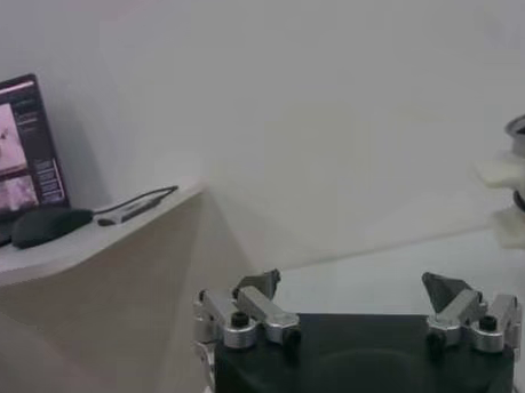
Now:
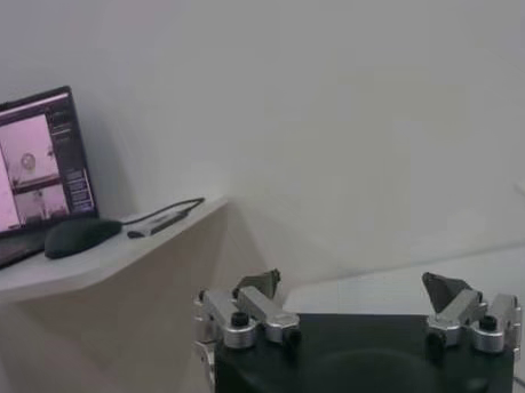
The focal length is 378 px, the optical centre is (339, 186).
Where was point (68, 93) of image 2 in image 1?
[33, 81]
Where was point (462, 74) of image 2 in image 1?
[430, 62]
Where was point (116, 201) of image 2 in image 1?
[87, 191]
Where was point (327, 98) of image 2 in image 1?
[299, 86]
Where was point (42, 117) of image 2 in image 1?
[7, 106]
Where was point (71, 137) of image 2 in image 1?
[38, 127]
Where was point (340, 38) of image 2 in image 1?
[310, 25]
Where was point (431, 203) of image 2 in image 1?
[402, 188]
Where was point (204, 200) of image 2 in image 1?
[177, 188]
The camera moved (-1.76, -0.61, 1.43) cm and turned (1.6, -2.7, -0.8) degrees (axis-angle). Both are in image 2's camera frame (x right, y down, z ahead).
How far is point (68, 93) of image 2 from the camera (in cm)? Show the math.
Same point in image 1: (33, 81)
Lens distortion: small
With the camera's turn undone = (33, 81) rotated by (-1.6, 2.7, 0.8) degrees = (65, 92)
Disparity in x = 65 - 68 = -3 px, too small to triangulate
Estimated depth ~ 69.6 cm
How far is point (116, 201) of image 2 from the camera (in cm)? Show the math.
Same point in image 1: (87, 191)
Lens distortion: small
With the camera's turn undone = (87, 191) rotated by (-1.6, 2.7, 0.8) degrees = (112, 198)
Disparity in x = 112 - 116 = -4 px, too small to triangulate
Estimated depth ~ 76.9 cm
